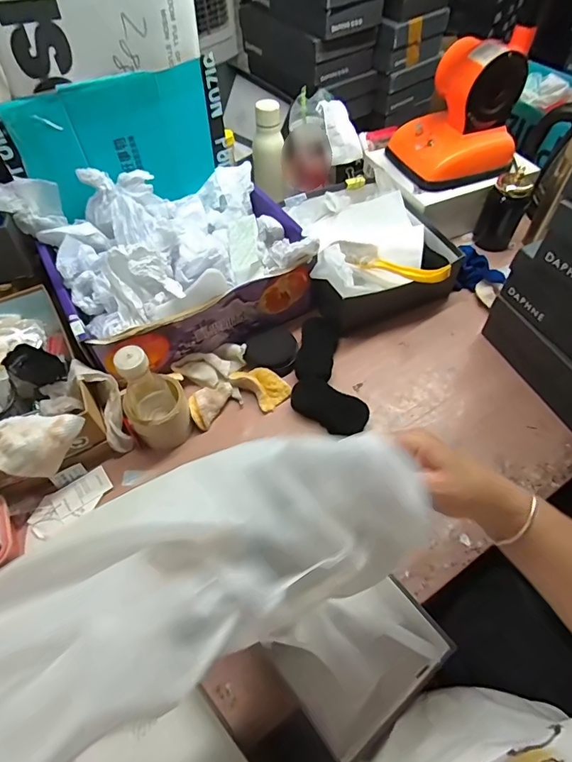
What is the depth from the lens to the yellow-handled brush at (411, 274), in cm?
74.3
